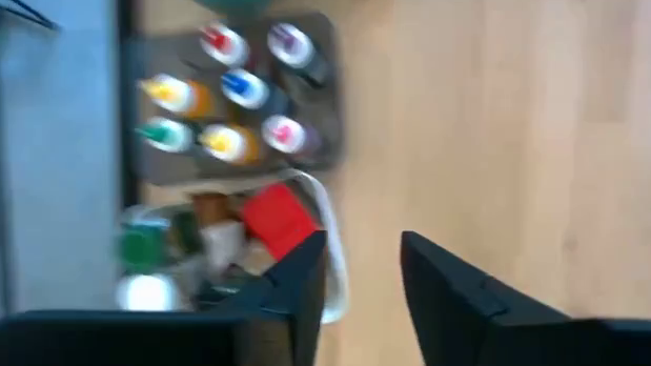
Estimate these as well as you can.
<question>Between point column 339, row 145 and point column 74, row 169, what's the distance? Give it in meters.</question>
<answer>Around 1.427 meters, point to point.</answer>
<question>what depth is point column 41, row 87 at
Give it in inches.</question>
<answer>Somewhere near 53.8 inches.</answer>
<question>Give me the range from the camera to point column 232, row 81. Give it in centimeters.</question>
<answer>About 27.3 centimeters.</answer>
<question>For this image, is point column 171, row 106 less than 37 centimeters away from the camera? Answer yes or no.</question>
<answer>yes</answer>
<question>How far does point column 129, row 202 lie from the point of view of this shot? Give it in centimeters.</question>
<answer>Point column 129, row 202 sits about 41.2 centimeters away.</answer>
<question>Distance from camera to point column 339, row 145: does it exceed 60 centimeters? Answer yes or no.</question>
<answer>no</answer>
